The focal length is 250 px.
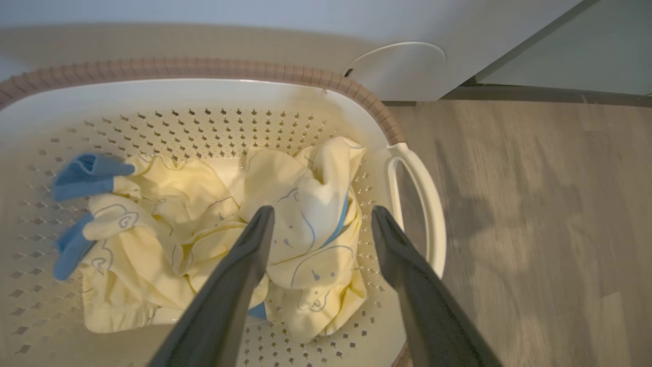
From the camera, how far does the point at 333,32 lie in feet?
0.611

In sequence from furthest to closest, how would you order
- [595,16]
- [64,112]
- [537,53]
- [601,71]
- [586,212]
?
[586,212] > [601,71] > [537,53] > [595,16] > [64,112]

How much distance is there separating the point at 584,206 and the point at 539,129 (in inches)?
6.98

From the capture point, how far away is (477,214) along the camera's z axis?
1.272 feet

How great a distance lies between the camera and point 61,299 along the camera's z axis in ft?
0.601

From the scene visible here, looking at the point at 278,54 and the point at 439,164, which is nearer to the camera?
the point at 278,54

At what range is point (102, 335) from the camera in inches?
7.64

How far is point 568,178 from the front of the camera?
0.479 m

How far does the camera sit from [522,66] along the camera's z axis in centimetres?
27.5

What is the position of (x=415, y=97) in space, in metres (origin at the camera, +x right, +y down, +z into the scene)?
(0.119, -0.109, 0.331)

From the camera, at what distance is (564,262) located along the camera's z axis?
0.429 meters

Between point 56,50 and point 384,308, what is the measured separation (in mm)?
288

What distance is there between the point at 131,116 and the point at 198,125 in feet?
0.155

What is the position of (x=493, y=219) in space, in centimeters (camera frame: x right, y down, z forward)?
(26.9, 6.5, 39.6)

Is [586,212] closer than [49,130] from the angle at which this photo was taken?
No

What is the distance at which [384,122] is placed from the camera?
167 mm

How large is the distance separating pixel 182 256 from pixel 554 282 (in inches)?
22.30

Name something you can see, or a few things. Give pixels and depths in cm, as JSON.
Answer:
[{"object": "basket", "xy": [204, 92], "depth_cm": 17.6}, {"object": "clothes", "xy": [168, 204], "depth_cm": 22.6}]
